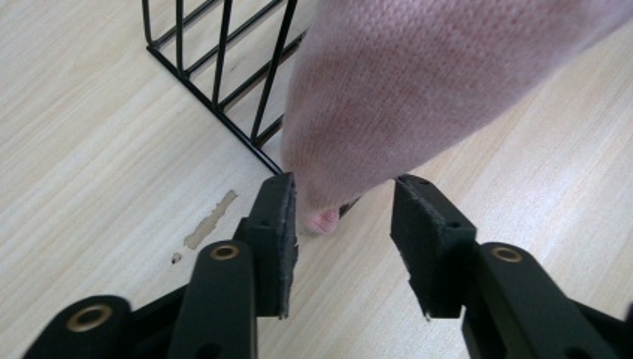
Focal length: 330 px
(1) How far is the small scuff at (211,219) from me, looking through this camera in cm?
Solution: 18.1
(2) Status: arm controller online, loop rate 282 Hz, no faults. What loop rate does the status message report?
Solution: 282 Hz
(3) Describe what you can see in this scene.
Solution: A pink knitted fabric item hangs down into view, with its lower end near the two dark jaws of a gripper. Behind it is part of a black wire frame on a pale wood-grain surface. The surface has a worn brownish mark and a small dark spot to the left of the gripper's opening.
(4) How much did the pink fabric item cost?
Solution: Can't tell from the photo.
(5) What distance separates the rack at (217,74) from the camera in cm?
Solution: 17.0
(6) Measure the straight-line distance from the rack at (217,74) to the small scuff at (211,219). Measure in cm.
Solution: 7.8
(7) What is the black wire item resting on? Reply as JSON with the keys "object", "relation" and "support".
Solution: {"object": "black wire item", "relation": "on", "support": "light wood-grain surface"}
